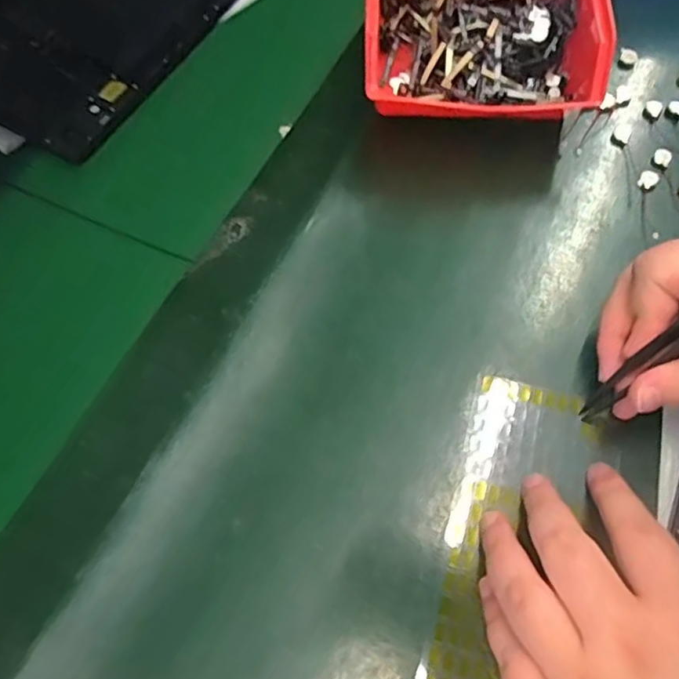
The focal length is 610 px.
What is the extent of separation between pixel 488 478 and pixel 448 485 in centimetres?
1.8

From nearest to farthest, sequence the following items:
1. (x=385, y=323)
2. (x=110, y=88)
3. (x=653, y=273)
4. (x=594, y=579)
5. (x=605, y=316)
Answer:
1. (x=594, y=579)
2. (x=653, y=273)
3. (x=605, y=316)
4. (x=385, y=323)
5. (x=110, y=88)

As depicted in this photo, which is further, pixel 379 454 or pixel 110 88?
pixel 110 88

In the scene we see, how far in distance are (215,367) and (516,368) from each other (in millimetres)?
144

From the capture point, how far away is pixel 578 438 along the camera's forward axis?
10.77 inches

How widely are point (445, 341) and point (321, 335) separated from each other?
0.201ft

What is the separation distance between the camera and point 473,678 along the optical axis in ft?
0.778

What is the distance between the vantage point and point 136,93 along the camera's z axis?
386 mm

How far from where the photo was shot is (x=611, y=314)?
0.866 ft

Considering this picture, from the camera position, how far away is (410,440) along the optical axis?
281 mm

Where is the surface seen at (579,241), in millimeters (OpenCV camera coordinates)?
(126, -51, 313)

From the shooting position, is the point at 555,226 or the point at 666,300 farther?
the point at 555,226

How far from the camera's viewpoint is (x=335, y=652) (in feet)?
0.804

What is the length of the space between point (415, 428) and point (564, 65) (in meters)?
0.225

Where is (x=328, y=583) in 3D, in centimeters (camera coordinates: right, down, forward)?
(-0.4, 10.3, 25.7)

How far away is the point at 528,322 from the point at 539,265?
0.032 metres

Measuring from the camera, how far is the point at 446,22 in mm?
352

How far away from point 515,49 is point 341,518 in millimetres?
267

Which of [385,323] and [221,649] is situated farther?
[385,323]

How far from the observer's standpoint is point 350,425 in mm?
287

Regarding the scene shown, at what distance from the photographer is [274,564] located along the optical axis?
0.262 metres

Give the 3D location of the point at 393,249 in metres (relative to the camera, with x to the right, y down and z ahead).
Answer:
(0.029, -0.047, 0.322)

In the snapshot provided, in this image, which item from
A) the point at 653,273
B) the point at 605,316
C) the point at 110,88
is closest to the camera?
the point at 653,273
